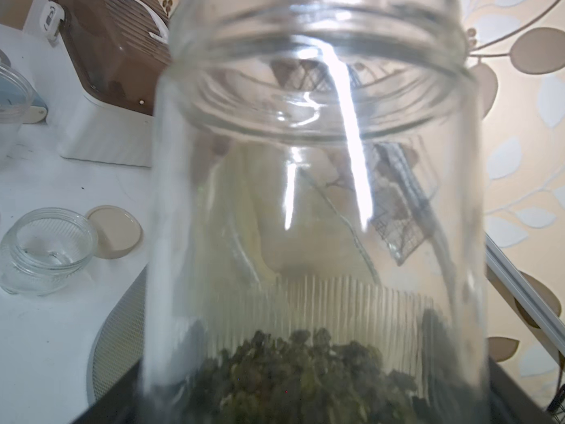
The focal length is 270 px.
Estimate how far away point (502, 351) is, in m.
0.488
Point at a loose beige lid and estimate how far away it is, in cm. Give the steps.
Location: (114, 232)
Edges: (110, 205), (122, 256)
Span in pixels = √((122 − 110)² + (256 − 205)²) = 52 px
Physical span ≈ 8.6 cm
Distance from the camera = focal length × physical span ÷ span in pixels = 270 × 8.6 ÷ 52 = 44.7 cm
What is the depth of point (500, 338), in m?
0.488
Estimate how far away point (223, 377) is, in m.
0.070
